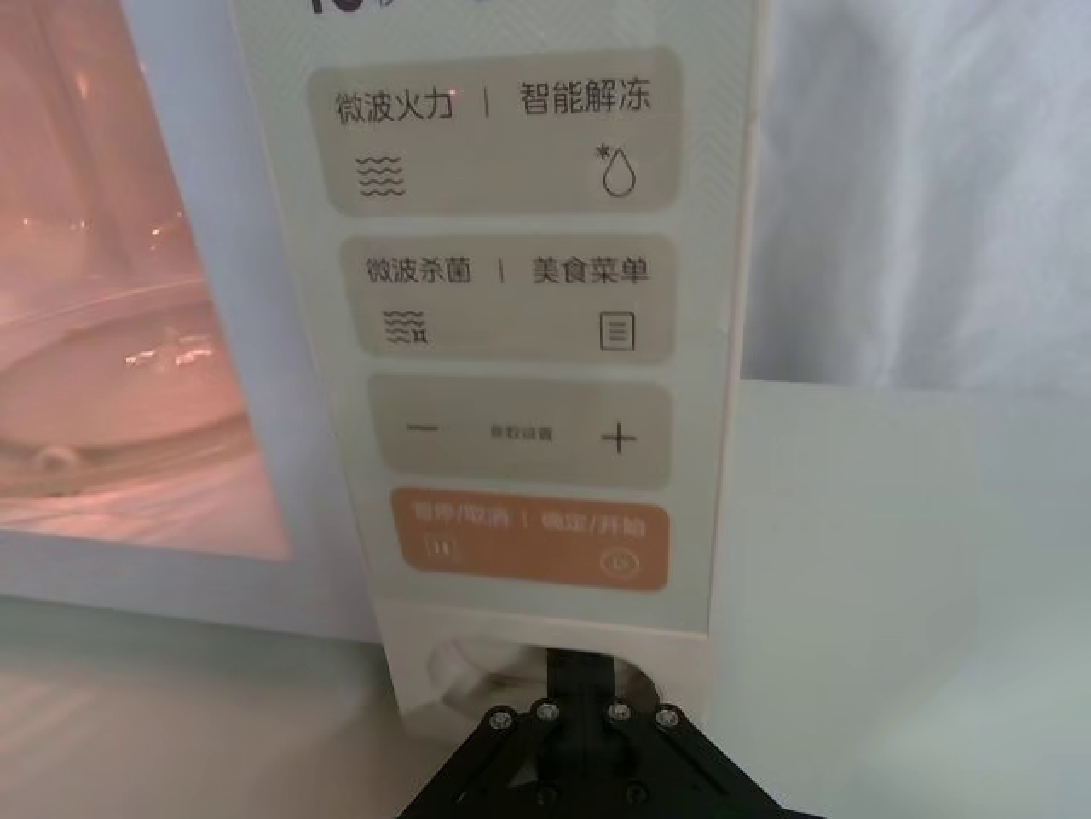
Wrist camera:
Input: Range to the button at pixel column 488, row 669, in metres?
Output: 0.168
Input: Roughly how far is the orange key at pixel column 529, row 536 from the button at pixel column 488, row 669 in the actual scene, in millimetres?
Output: 47
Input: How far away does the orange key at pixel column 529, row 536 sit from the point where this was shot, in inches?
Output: 5.6
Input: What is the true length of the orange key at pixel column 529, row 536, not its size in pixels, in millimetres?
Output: 59
